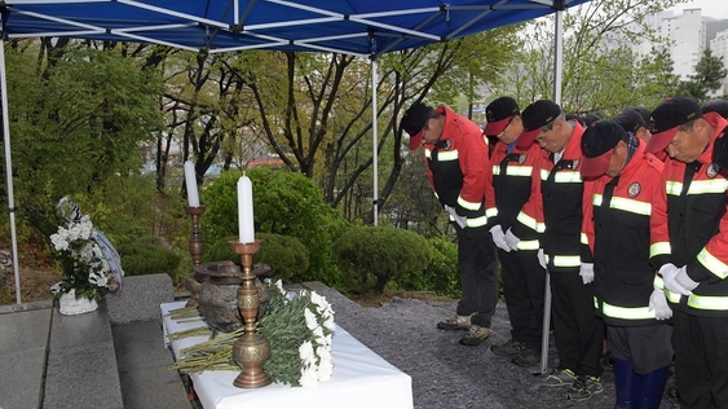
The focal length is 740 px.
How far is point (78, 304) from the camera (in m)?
6.781
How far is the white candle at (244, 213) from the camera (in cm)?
326.4
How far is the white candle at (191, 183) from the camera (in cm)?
500.0
